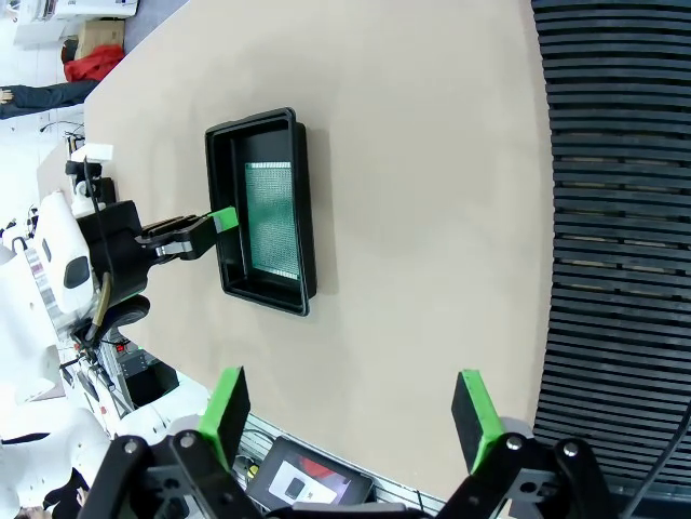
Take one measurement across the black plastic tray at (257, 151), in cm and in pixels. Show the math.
Actual span: about 19.0 cm
Opposite edges: (254, 116), (267, 306)
Apparent span = sqrt((267 - 254)^2 + (306 - 116)^2) = 190 px
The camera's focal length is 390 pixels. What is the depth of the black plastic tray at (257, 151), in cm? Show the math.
Depth = focal length * actual span / apparent span = 390 * 19.0 / 190 = 39.0 cm
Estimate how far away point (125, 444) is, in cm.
8.6
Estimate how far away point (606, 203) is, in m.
0.190
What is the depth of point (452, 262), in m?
0.287
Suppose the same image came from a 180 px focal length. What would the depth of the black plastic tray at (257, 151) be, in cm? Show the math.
Depth = focal length * actual span / apparent span = 180 * 19.0 / 190 = 18.0 cm
